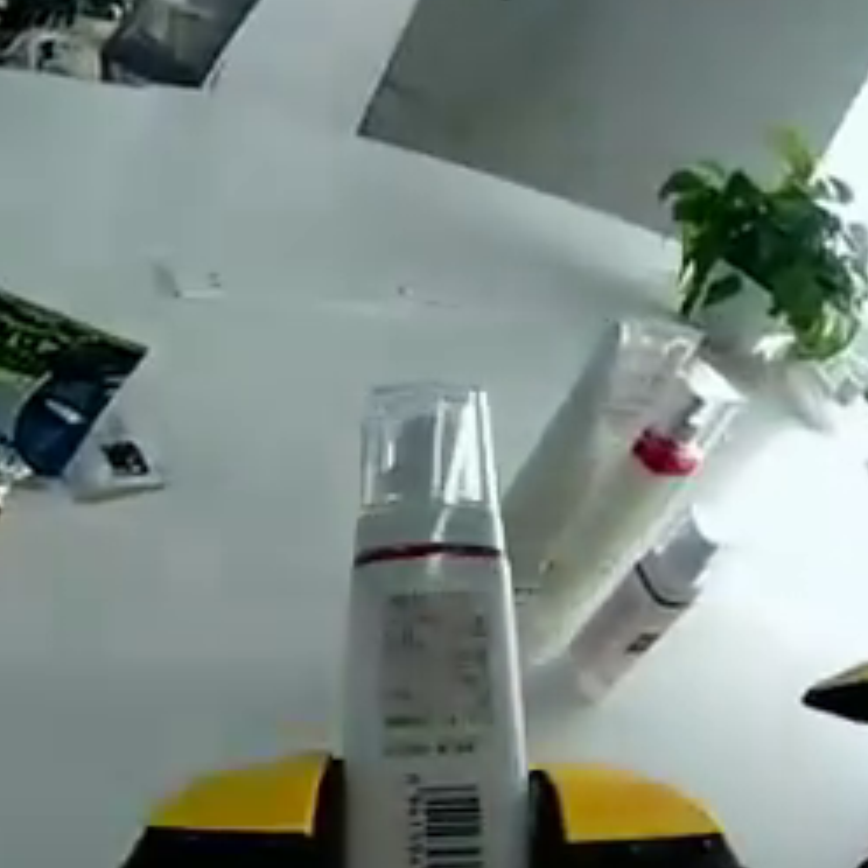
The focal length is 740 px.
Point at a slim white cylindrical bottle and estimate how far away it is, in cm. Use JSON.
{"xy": [428, 750], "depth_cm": 10.3}
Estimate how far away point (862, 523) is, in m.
0.788
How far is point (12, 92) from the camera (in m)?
0.743
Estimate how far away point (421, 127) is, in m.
3.607
